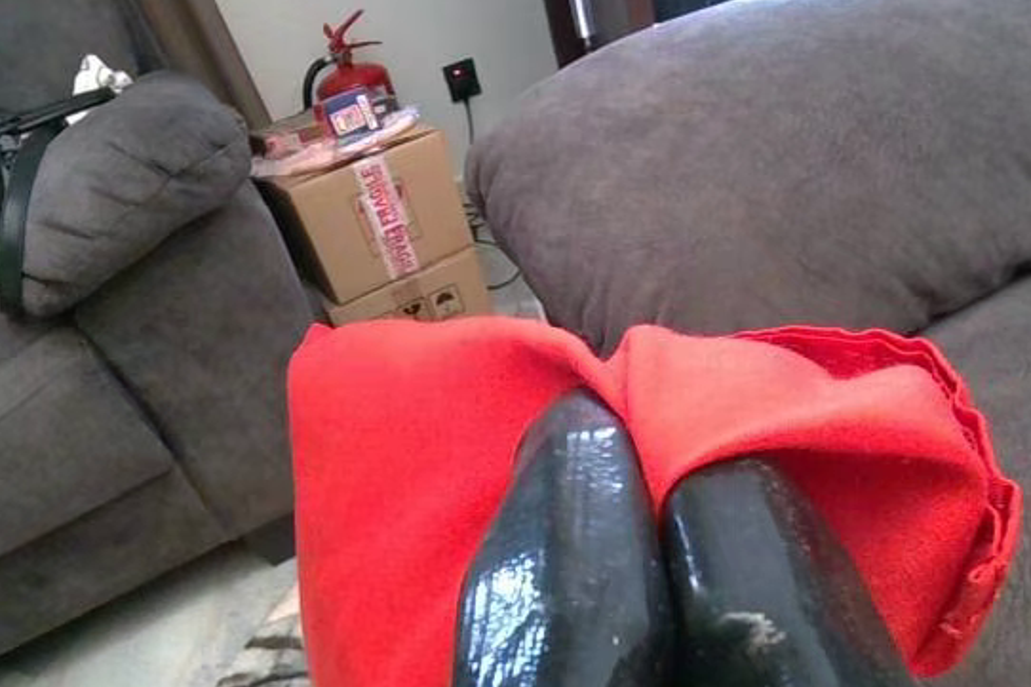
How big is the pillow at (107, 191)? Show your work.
Actual span: about 23.4 cm
Edge pixels: (27, 246), (228, 109)
Span in the image = sqrt((228 - 27)^2 + (246 - 109)^2) = 243 px
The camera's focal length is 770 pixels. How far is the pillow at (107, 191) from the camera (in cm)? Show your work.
Distance from the camera = focal length * actual span / span in the image = 770 * 23.4 / 243 = 74.1 cm
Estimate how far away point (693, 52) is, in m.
0.393
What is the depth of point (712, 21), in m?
0.414
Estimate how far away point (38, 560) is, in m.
0.863
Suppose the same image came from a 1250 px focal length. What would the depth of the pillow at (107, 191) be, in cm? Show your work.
Distance from the camera = focal length * actual span / span in the image = 1250 * 23.4 / 243 = 120.4 cm
